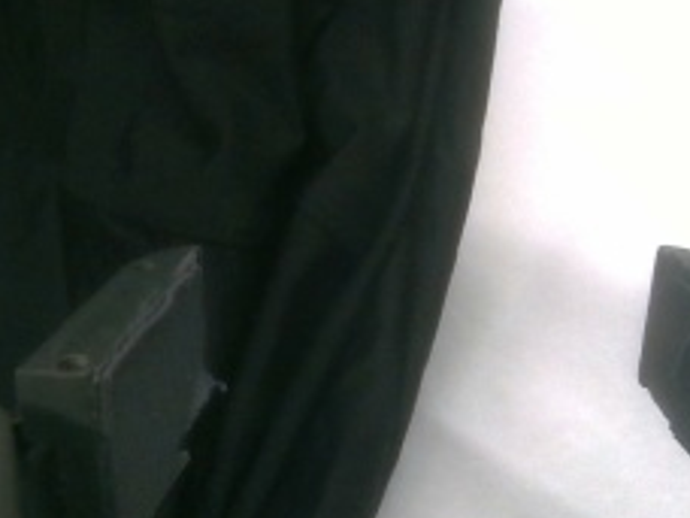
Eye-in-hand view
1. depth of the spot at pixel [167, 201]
171 mm.
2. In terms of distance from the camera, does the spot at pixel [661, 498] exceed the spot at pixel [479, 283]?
No.
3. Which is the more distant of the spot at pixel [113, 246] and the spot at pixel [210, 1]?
The spot at pixel [113, 246].
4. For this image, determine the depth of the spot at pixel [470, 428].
152 mm.
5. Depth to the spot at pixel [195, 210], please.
167 mm.
